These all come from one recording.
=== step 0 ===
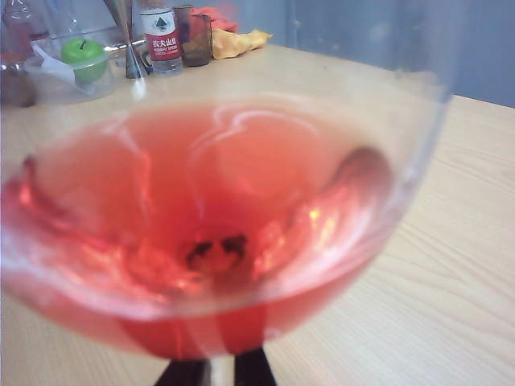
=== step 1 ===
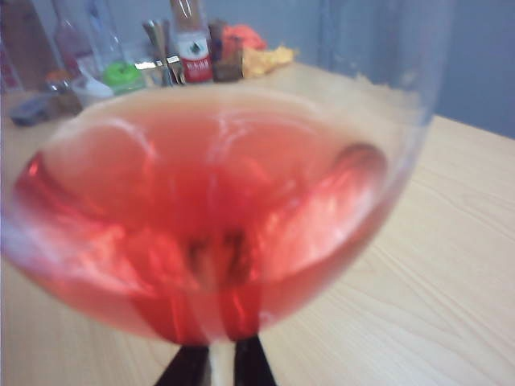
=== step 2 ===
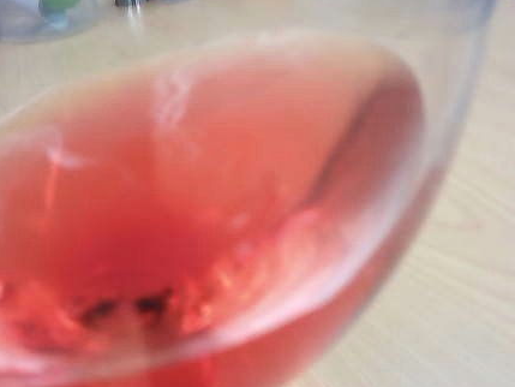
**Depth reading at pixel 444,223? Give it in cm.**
31.3

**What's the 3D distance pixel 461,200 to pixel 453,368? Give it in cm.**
12.9

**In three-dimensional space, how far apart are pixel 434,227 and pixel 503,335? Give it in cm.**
8.1

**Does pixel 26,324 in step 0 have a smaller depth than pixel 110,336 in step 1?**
Yes.

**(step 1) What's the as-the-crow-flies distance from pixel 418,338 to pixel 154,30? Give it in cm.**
84.0

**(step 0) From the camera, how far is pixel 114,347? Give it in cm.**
25.8

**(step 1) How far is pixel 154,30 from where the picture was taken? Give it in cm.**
86.0

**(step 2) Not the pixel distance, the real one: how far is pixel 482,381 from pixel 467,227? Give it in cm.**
10.7

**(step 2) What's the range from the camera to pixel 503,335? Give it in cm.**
24.1

